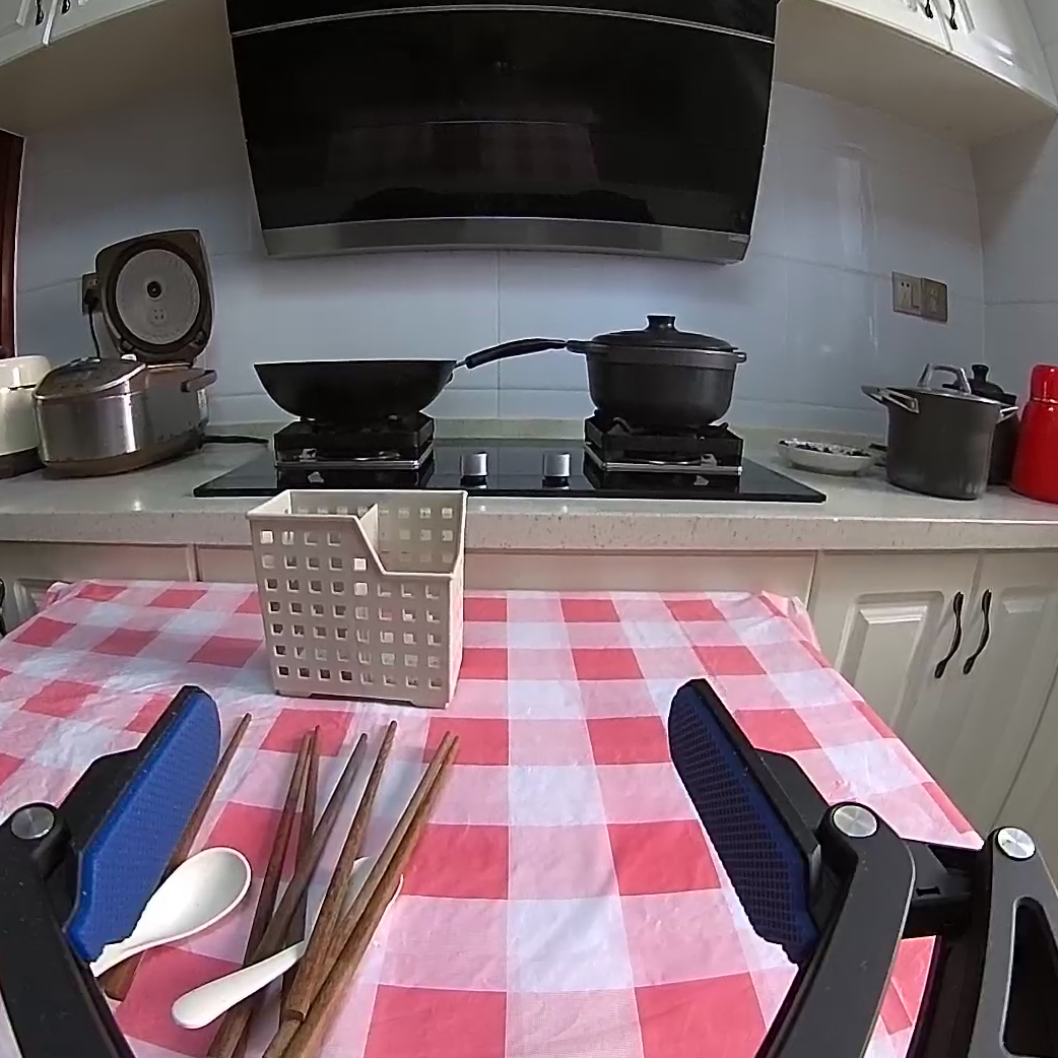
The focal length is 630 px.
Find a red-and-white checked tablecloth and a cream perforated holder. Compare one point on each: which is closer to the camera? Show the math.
Red-and-white checked tablecloth: pixel (595, 923), depth ≈ 25.2 cm
Cream perforated holder: pixel (361, 608), depth ≈ 44.0 cm
Compare the depths: 25.2 < 44.0
Answer: red-and-white checked tablecloth
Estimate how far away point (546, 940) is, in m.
0.244
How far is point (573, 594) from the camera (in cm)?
66.5
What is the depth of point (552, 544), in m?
0.644
